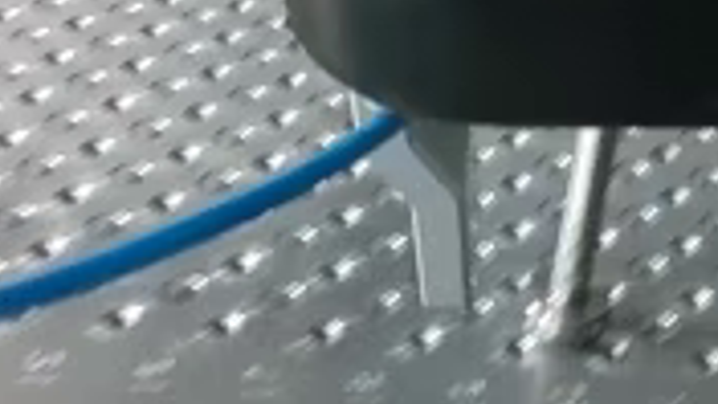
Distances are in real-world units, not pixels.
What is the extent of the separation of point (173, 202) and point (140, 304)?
3.9 cm

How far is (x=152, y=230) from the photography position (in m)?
0.28

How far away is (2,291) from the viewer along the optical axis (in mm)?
257

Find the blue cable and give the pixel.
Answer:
(67,287)

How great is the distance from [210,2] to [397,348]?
158mm

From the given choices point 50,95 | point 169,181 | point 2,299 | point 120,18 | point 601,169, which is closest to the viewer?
point 601,169

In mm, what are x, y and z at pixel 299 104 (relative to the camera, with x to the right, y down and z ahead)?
(-15, -25, 326)

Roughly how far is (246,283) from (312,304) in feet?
0.05

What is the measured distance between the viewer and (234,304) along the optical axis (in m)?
0.26

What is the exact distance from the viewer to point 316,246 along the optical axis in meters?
0.28

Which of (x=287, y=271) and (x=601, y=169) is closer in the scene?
(x=601, y=169)

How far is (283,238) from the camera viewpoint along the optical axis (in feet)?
0.92

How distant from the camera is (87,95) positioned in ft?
1.06

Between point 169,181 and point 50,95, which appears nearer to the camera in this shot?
point 169,181

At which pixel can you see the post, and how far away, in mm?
[585, 210], 241 mm

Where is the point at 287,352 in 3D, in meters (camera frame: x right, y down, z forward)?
(-0.014, 0.030, 0.249)

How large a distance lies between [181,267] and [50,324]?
2.9 cm

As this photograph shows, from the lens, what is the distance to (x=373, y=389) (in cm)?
24.1

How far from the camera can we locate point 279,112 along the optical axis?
12.74 inches
